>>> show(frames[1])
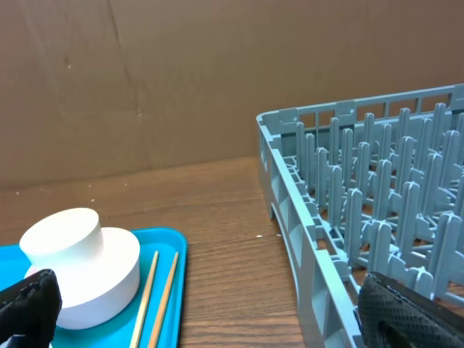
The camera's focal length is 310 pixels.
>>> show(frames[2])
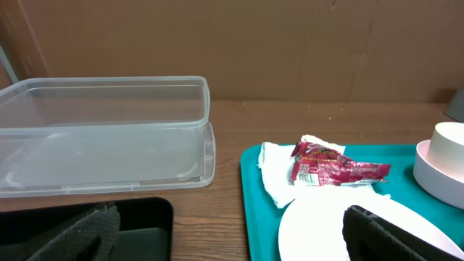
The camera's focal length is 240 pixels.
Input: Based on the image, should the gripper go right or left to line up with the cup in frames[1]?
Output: left
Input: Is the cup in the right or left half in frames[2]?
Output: right
